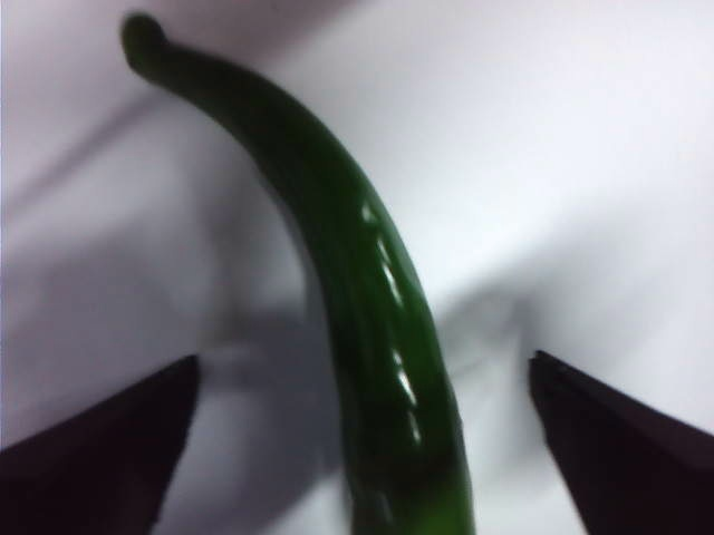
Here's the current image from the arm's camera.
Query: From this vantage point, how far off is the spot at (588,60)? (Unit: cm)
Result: 14.1 cm
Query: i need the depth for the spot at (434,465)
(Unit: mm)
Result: 113 mm
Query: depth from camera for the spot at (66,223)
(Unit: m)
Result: 0.135 m
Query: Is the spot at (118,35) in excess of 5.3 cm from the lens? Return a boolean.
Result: true
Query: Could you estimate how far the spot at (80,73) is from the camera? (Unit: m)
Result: 0.133 m
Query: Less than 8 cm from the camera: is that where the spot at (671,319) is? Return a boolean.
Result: false
